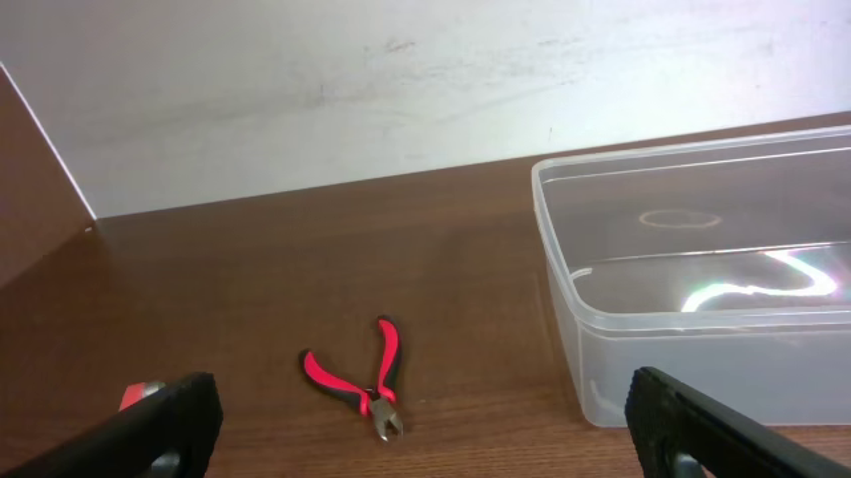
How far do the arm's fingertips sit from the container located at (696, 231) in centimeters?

35.4 centimeters

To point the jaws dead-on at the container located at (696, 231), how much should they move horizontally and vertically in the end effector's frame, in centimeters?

22.7 centimeters right / 8.1 centimeters down

